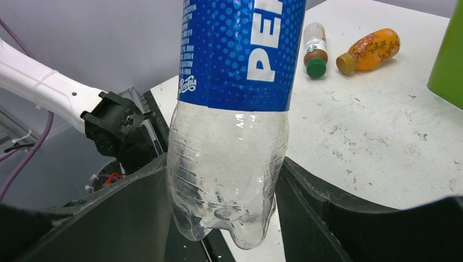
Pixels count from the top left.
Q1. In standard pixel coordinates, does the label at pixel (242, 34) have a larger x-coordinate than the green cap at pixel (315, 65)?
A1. no

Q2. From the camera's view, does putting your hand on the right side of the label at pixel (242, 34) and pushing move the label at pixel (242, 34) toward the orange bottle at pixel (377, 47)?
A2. no

